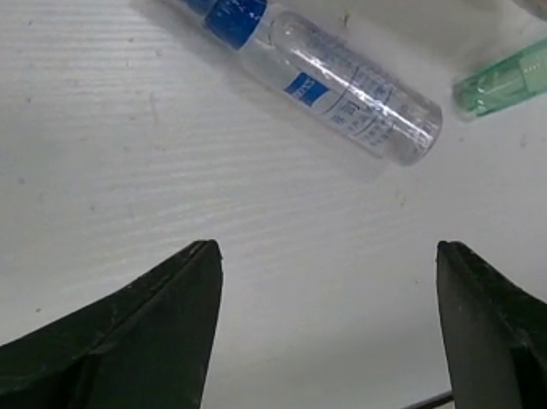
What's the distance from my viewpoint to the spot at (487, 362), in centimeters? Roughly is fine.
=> ~9 centimeters
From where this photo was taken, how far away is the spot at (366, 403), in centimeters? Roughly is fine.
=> ~28 centimeters
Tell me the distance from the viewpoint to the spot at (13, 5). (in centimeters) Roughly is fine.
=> ~23 centimeters
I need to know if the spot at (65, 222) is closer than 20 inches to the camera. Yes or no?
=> yes
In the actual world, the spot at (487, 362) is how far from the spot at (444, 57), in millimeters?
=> ~240 millimeters
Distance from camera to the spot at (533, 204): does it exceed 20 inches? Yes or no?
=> no
